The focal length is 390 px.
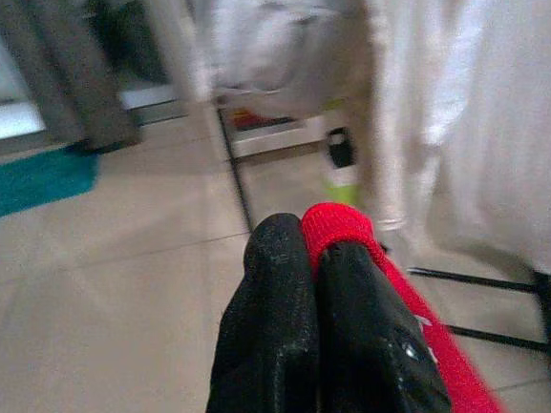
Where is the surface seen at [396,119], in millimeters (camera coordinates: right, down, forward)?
(131, -94, 416)

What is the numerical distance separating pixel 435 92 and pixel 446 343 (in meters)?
0.371

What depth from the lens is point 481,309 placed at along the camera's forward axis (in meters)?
0.862

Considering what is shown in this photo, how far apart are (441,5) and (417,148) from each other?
14.3 cm

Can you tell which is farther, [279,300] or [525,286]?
[525,286]

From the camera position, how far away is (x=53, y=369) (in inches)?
34.97

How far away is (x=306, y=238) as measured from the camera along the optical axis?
82 mm

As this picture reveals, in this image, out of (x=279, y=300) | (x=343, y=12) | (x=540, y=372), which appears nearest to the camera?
(x=279, y=300)

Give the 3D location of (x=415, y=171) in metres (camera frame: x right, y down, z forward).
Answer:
(0.164, -0.041, 0.451)

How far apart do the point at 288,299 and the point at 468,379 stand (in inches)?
1.73

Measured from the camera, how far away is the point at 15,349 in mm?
931

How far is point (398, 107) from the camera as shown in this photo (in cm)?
41.2

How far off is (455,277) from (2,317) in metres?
1.137

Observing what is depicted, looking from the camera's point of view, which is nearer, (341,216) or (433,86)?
(341,216)

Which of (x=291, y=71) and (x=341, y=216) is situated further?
(x=291, y=71)

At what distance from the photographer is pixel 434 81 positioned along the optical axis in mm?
393

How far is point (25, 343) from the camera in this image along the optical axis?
0.937m

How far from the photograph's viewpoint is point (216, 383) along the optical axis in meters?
0.061

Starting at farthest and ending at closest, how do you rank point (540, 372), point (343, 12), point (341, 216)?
1. point (540, 372)
2. point (343, 12)
3. point (341, 216)

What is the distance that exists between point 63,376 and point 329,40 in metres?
0.906

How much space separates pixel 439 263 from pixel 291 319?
97.7cm

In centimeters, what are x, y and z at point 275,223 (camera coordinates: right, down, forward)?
(0.0, 0.4, 8.4)

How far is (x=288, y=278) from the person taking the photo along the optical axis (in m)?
0.068
